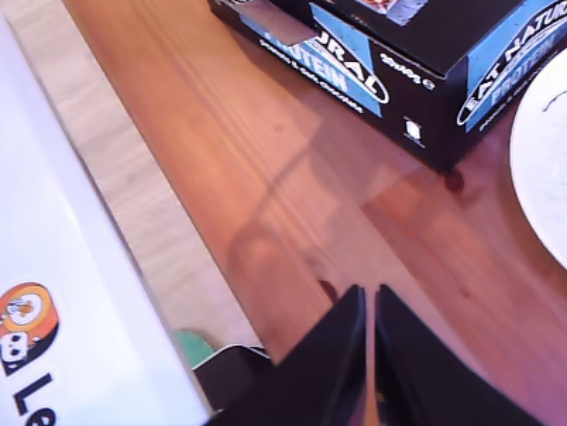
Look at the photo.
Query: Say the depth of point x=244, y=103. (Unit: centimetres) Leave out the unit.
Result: 42.8
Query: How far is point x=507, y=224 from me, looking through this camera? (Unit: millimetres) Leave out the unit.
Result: 346
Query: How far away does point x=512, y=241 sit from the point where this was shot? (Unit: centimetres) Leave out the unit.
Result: 34.1
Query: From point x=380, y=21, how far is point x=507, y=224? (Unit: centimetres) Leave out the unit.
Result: 13.2
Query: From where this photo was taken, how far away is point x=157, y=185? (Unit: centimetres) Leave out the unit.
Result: 130.7
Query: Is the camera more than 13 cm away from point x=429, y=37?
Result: Yes
